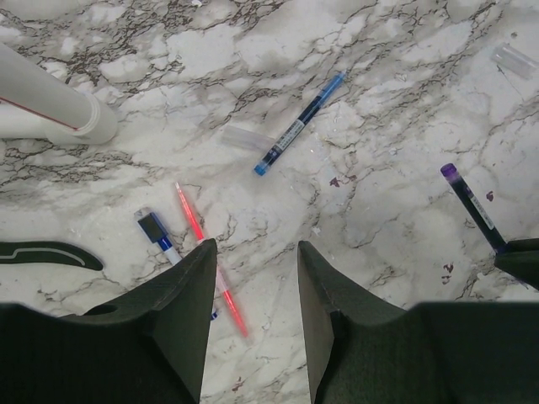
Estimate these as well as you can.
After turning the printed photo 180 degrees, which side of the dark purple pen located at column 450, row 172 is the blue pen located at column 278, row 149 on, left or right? right
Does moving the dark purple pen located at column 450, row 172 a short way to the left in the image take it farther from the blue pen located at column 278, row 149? no
